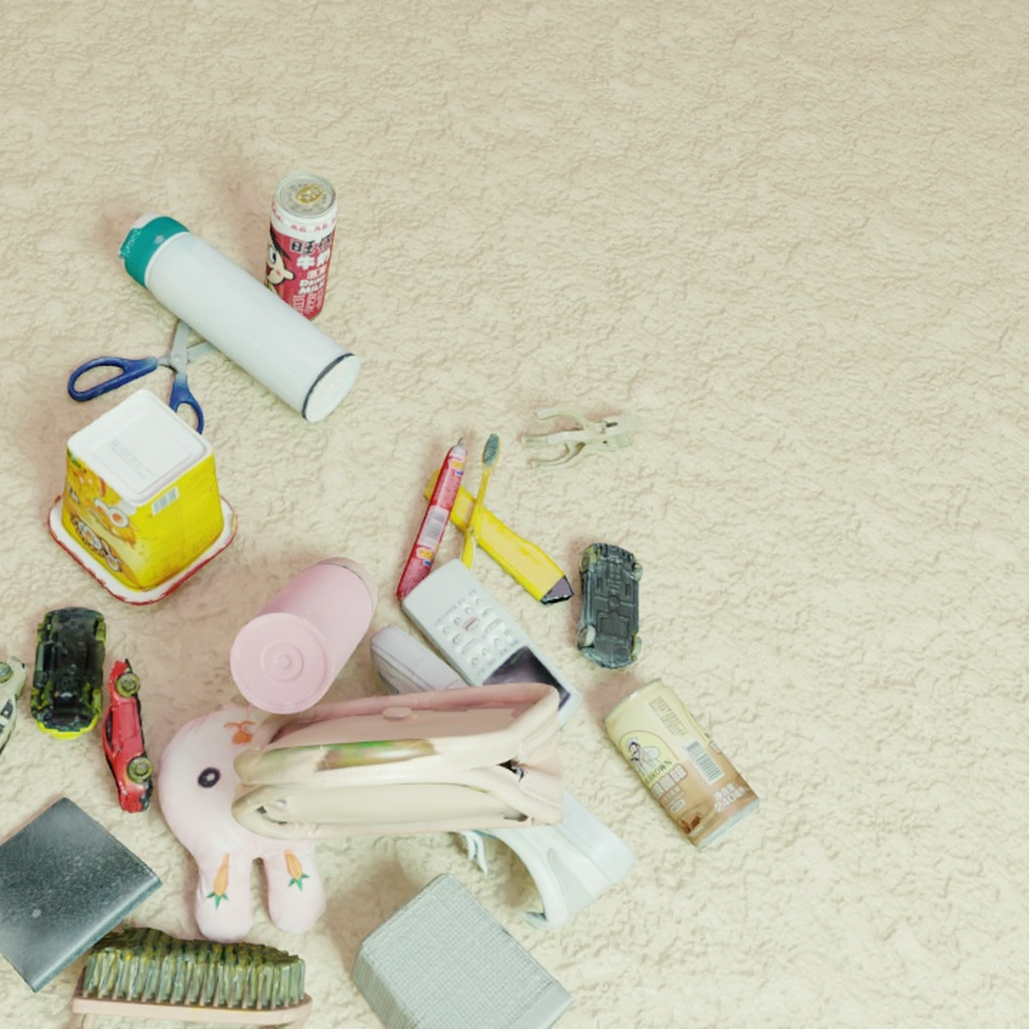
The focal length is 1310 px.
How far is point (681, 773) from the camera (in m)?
0.921
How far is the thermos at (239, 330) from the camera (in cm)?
108.2
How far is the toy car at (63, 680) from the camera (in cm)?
92.3
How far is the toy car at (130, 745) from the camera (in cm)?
89.8
